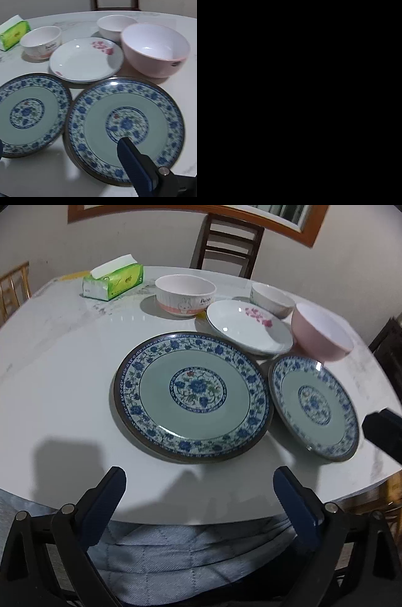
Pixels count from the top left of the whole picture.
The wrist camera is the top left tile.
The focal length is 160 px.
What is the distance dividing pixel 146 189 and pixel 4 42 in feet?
1.771

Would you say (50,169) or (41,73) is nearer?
(50,169)

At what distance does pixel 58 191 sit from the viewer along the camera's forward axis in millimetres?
193

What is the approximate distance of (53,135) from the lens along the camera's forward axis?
0.766 ft

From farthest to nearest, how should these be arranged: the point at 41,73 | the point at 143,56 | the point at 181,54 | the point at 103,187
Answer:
the point at 41,73 → the point at 181,54 → the point at 143,56 → the point at 103,187

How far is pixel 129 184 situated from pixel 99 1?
1.166m

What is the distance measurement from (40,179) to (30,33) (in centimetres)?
37.6

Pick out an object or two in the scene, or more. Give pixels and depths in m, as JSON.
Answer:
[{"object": "pink bowl", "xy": [155, 50], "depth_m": 0.347}, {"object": "white pink-flowered plate", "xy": [84, 61], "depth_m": 0.378}]

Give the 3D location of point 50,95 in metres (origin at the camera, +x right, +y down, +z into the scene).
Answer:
(-0.095, -0.006, 0.302)

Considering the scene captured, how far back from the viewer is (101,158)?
0.727 feet

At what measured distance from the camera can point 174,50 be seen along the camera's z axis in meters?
0.316

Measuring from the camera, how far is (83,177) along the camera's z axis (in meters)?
0.208

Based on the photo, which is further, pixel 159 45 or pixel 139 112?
pixel 159 45

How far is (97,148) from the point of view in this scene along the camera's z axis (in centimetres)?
23.1

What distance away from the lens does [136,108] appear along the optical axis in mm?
273

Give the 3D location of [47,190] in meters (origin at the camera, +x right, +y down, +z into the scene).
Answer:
(-0.065, 0.134, 0.192)

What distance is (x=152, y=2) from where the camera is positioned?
99.1cm

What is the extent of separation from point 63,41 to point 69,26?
0.113 metres
